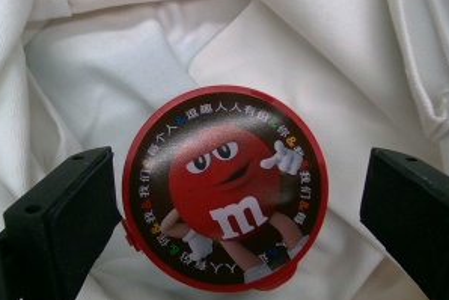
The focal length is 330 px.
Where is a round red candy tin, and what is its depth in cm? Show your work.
Pixel: (226, 172)
Edge pixels: (122, 189), (327, 189)
Size in the image = 327 − 122 = 205 px
True size ≈ 5.6 cm
Depth = focal length × true size / size in the image = 330 × 5.6 / 205 = 9.0 cm
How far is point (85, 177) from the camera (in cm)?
8.2
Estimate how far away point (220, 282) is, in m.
0.097
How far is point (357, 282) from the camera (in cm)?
14.6
